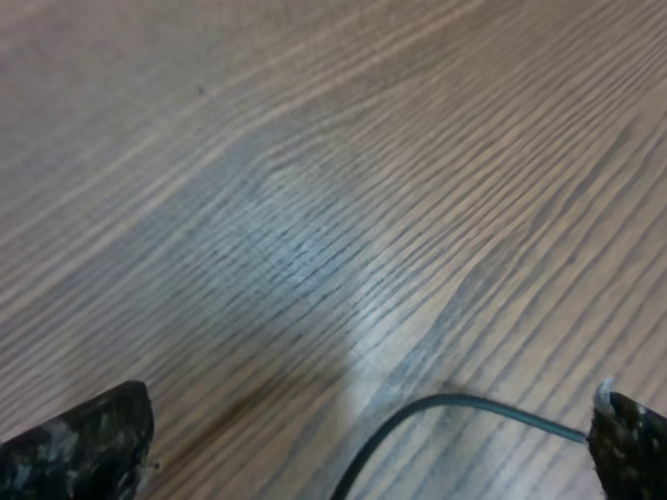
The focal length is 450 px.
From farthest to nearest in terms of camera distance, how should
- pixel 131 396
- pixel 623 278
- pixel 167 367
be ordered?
pixel 623 278 → pixel 167 367 → pixel 131 396

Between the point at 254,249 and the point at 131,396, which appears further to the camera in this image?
the point at 254,249

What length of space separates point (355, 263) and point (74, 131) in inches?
4.72

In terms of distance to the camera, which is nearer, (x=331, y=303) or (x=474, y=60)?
(x=331, y=303)

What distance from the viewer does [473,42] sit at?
0.208 m

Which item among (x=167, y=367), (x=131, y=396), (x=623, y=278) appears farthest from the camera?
(x=623, y=278)

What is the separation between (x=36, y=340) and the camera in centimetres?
16.7

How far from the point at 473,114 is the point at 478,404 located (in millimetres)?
126

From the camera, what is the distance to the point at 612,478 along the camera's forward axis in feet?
0.270

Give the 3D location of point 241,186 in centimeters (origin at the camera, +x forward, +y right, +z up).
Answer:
(18.5, -3.6, 2.5)

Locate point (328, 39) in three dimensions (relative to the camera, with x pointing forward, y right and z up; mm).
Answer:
(202, -2, 94)

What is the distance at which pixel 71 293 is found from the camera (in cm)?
17.2

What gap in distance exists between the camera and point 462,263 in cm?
18.6

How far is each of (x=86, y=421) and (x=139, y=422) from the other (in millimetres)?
18

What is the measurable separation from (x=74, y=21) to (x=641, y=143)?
0.258 metres

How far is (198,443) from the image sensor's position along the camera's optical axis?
0.164 meters

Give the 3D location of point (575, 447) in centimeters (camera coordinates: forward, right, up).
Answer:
(17.4, 9.9, -8.1)

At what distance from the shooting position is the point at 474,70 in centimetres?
20.5

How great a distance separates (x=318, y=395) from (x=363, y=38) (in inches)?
6.10

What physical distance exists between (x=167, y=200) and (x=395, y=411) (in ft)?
0.393

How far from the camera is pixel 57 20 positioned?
7.57 inches

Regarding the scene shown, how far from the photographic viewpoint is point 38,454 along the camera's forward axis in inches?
2.71

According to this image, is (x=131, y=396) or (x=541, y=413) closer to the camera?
(x=131, y=396)
